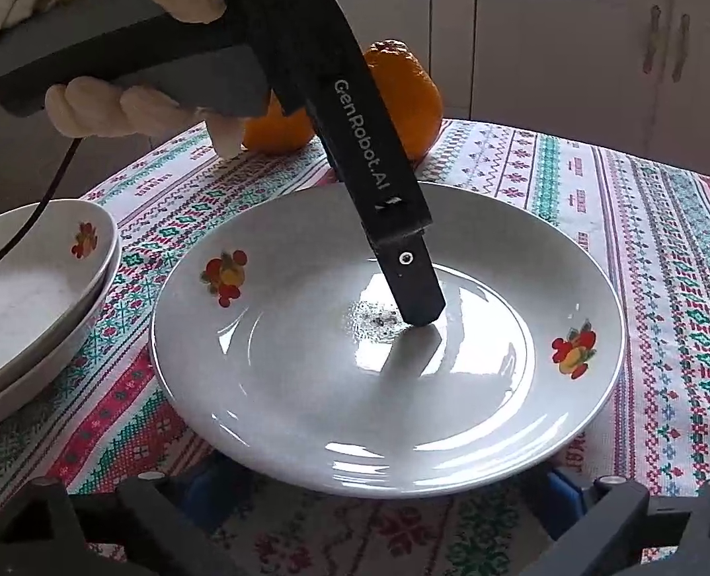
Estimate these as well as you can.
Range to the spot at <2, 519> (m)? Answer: 0.063
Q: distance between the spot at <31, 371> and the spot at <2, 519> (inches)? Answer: 4.3
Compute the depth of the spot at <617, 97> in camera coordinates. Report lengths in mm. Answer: 833
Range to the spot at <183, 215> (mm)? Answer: 317
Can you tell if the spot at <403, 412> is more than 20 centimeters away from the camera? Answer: no
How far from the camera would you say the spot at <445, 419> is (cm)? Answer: 15.1
